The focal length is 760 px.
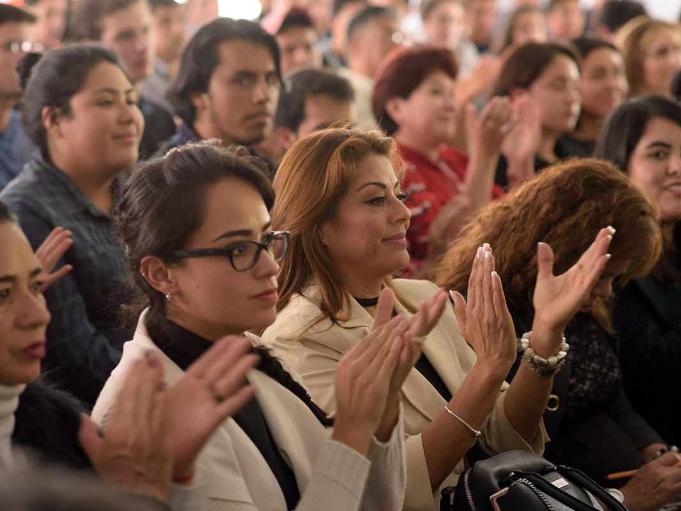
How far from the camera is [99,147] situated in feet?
7.84

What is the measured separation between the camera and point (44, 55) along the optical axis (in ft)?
8.11

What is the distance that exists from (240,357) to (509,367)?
0.82 m

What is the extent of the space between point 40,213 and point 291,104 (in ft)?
4.36

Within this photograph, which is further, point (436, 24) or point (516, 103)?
point (436, 24)

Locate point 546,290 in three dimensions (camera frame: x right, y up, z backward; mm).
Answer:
(509, -88, -1887)

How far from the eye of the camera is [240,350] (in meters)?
1.10

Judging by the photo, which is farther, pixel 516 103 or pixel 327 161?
pixel 516 103

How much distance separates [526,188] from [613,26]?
15.4 ft

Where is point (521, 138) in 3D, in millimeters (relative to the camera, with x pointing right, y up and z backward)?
(828, 534, -3490)

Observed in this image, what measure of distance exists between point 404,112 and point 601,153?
0.86 metres

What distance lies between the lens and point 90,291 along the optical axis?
2192mm

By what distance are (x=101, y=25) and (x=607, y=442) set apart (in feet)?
9.70

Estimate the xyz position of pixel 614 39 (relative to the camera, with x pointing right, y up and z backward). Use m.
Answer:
(1.93, 1.51, -5.36)

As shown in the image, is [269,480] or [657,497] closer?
[269,480]

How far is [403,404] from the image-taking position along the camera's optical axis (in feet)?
6.03

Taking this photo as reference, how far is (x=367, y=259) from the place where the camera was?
1906mm

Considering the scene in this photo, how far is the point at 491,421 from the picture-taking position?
6.41 ft

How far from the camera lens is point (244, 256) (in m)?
1.41

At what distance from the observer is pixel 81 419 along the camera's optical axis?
125cm

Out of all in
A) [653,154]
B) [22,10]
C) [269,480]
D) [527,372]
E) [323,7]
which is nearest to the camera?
[269,480]

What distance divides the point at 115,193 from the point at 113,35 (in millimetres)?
2142

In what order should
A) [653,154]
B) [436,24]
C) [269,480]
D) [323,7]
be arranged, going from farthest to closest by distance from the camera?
[323,7] → [436,24] → [653,154] → [269,480]
